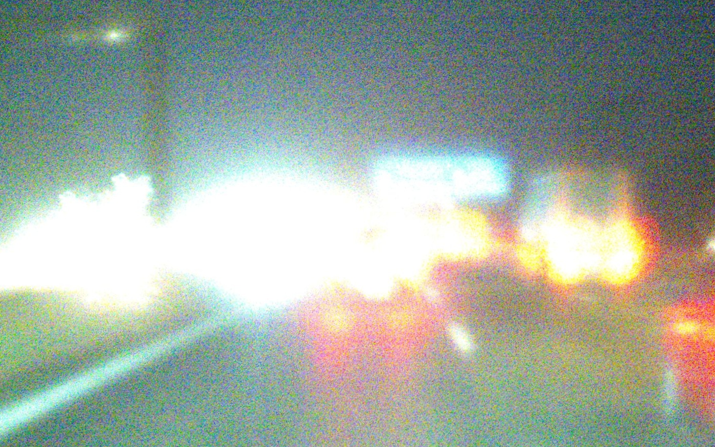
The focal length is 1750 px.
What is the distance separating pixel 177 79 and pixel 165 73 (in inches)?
12.1

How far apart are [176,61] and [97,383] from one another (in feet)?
75.5

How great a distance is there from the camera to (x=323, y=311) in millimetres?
34299

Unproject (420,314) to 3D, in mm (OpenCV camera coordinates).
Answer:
(1244, 1764, 34269)

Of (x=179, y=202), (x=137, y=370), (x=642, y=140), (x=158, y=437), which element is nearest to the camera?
(x=158, y=437)

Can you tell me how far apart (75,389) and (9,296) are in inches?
104

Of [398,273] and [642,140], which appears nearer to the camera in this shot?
[398,273]

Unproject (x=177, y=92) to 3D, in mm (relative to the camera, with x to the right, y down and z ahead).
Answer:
(-4056, -2931, 39647)

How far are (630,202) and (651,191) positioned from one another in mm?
843

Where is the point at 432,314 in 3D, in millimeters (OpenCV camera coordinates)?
(1470, 1763, 34257)

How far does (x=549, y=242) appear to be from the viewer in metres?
63.1

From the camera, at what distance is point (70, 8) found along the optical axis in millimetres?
39656

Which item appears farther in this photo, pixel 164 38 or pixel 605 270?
pixel 605 270

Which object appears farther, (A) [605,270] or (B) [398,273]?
(A) [605,270]

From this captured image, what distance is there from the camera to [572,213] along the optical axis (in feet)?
206

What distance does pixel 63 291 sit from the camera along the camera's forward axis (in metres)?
21.8

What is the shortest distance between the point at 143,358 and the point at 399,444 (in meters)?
8.34

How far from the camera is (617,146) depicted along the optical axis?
62805 millimetres

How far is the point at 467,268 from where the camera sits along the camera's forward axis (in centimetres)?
3425

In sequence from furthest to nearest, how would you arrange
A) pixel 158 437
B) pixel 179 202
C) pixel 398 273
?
1. pixel 179 202
2. pixel 398 273
3. pixel 158 437

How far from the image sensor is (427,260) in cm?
3423

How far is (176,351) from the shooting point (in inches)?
890

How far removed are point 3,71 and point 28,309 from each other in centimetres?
2230
